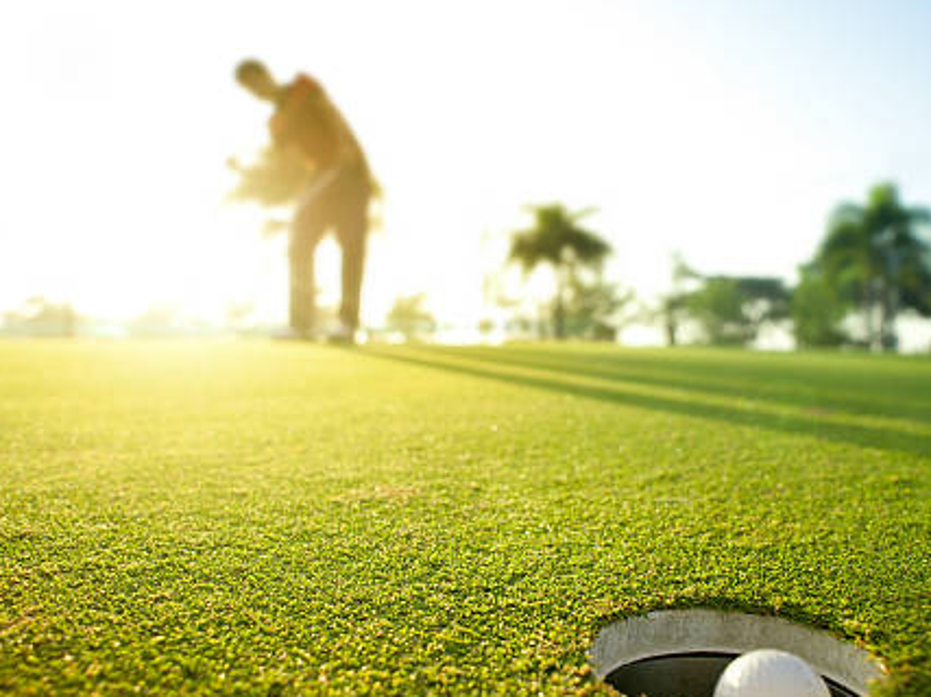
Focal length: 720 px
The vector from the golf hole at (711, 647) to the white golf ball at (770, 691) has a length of 0.031 m.
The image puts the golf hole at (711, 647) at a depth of 0.281 m.
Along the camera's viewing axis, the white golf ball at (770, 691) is 0.255 m out.
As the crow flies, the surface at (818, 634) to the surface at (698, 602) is 0.045 m.
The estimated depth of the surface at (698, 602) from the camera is 0.276 m.
